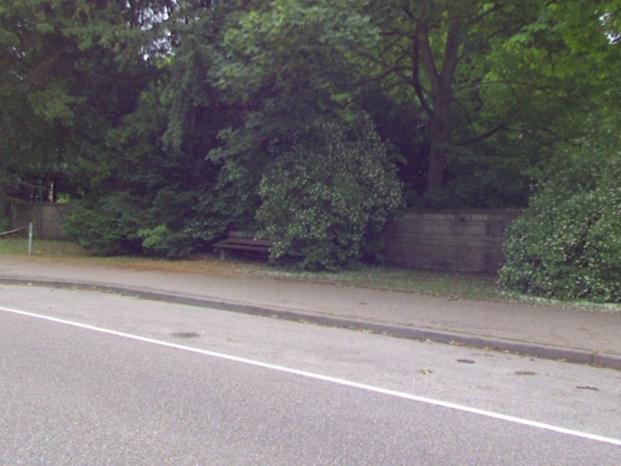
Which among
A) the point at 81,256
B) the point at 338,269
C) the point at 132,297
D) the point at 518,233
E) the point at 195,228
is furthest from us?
the point at 81,256

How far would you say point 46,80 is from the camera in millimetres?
17324

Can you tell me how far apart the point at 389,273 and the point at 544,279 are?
3893mm

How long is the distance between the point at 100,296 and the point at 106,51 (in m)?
7.25

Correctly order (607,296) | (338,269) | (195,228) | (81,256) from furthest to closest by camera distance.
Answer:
(81,256)
(195,228)
(338,269)
(607,296)

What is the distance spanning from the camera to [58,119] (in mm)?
18835

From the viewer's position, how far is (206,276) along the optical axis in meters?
14.3

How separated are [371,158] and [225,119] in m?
3.72

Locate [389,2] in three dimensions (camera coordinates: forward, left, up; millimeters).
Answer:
(11240, -1214, 3412)

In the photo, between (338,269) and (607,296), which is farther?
(338,269)

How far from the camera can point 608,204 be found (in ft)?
37.2

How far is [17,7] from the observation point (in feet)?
49.3

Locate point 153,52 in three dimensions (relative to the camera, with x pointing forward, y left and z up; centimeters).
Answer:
(1755, 377, 421)

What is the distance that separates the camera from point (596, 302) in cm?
1122

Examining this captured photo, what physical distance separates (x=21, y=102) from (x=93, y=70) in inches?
82.1

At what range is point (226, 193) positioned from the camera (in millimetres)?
17625

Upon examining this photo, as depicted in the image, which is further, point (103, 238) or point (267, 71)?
point (103, 238)

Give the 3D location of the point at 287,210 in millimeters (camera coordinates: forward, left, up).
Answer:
(14522, 459, 424)

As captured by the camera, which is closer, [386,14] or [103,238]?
[386,14]

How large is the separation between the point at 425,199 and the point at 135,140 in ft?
22.6

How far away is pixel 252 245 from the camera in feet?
56.1

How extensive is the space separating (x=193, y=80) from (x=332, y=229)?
394 cm

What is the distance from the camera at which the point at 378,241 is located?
16.9 meters
